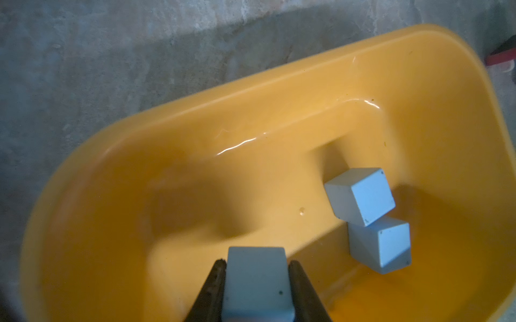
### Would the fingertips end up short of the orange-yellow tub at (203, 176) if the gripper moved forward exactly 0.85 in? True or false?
True

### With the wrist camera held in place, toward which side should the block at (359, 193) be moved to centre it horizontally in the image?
Left

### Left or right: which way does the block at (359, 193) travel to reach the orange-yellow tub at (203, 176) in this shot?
Left

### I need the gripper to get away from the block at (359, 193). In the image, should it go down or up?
Down

